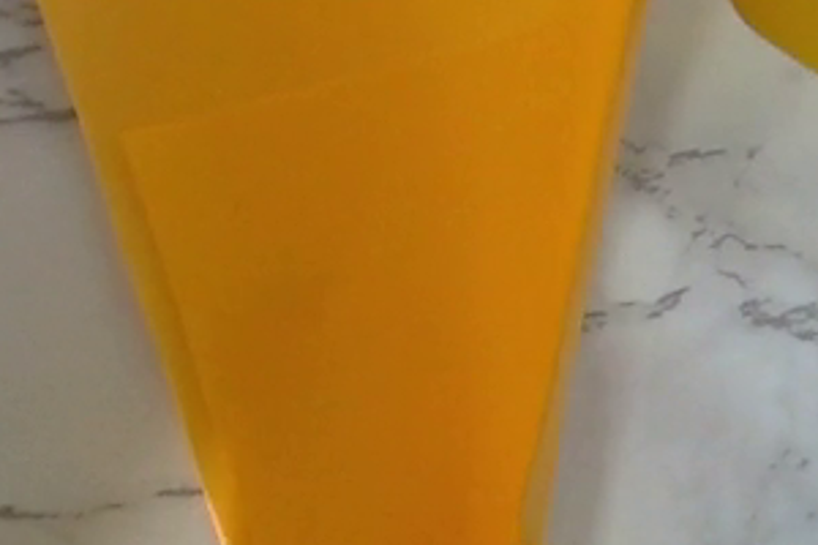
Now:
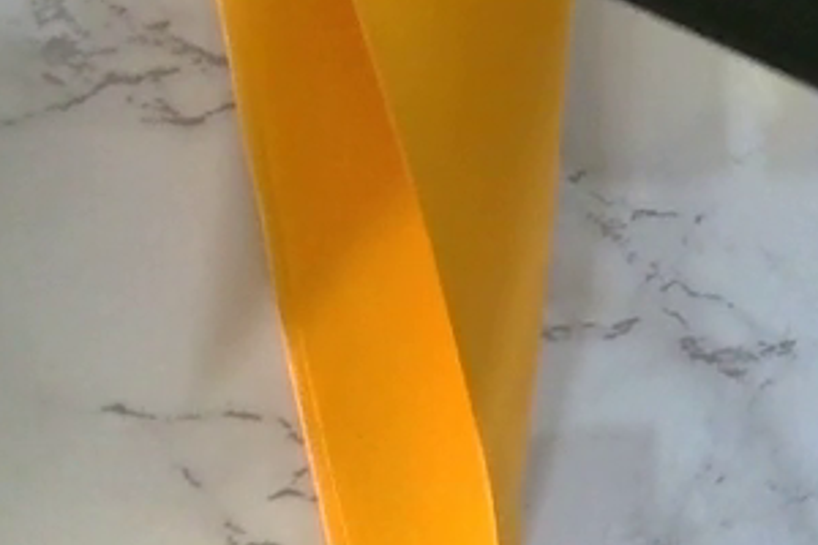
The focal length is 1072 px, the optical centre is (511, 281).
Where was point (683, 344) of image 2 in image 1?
[744, 310]
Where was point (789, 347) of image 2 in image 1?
out of view
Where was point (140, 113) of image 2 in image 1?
out of view
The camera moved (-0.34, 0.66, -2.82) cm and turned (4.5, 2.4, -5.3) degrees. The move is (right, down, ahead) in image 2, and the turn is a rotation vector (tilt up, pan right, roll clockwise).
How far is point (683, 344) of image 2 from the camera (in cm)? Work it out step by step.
Same point in image 1: (744, 310)
Lens distortion: small
Corrected for the turn = (744, 310) rotated by (-4.5, -2.4, 5.3) degrees = (691, 413)
Shift in y = 413 − 344 = 69 px
Pixels from centre = 413 − 281 = 132 px
Depth = (focal length × move down − pixels from centre × move ahead) ÷ shift = (1072 × 0.66 − 132 × (-2.82)) ÷ 69 = (707.52 − (-372.24)) ÷ 69 = 1079.76 ÷ 69 = 15.6 cm
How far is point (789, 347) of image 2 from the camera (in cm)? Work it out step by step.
Same point in image 1: out of view, so can't triangulate
Depth by eye ≈ 17.5 cm
